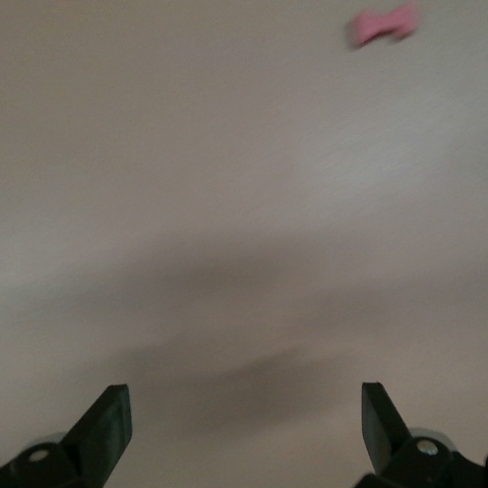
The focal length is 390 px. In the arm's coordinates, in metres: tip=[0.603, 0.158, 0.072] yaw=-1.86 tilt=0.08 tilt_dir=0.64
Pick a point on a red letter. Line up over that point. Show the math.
Red letter: at (383, 23)
Spot straight below the gripper: (261, 334)
Error right in the image ≈ 0.072 m
Error up in the image ≈ 0.182 m
Image right, in the arm's axes = (cos(yaw), sin(yaw)) = (cos(-1.86), sin(-1.86)) = (-0.285, -0.958)
Image up, in the arm's axes = (-sin(yaw), cos(yaw)) = (0.958, -0.285)
Move = error right · image right + error up · image up = 0.072 · (-0.285, -0.958) + 0.182 · (0.958, -0.285) = (0.154, -0.121) m
Target = tip + move = (0.603, 0.158) + (0.154, -0.121) = (0.757, 0.037) m
Length of the move = √(0.154² + (-0.121)²) = 0.196 m
Already lined up (within 0.02 m)? 0.196 ≥ 0.02, so no
